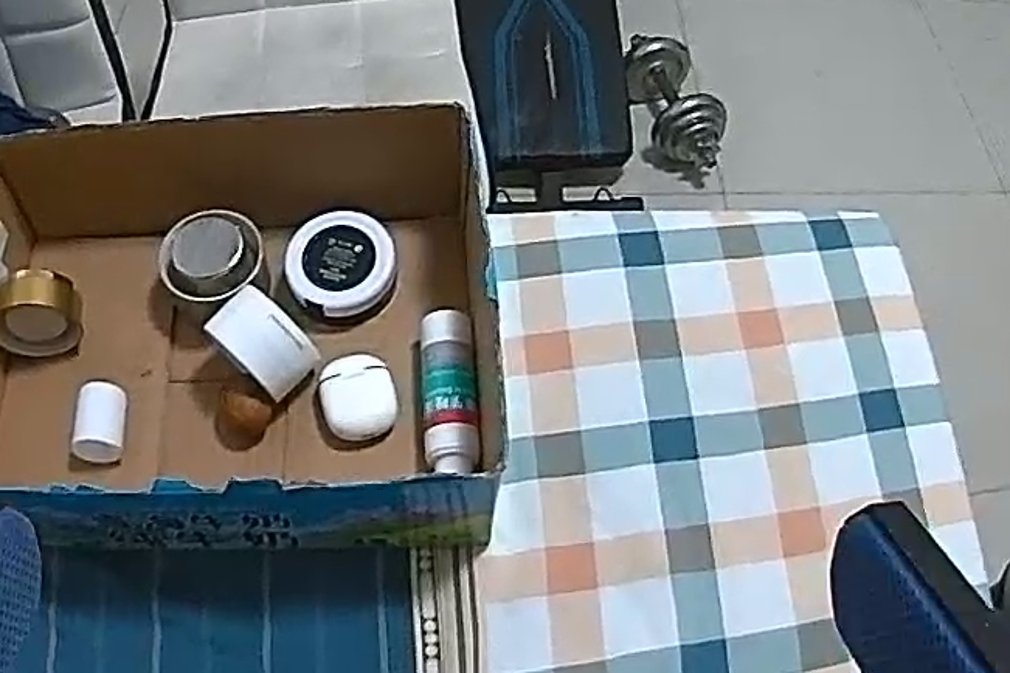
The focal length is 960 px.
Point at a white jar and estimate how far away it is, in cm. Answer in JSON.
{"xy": [262, 341], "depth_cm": 46.9}
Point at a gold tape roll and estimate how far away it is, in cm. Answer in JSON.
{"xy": [38, 310], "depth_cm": 48.6}
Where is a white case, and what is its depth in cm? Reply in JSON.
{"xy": [359, 396], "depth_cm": 48.1}
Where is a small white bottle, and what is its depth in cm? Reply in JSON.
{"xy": [100, 419], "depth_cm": 46.6}
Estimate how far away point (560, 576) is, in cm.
43.4
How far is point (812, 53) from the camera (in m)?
1.64
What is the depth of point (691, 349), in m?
0.52
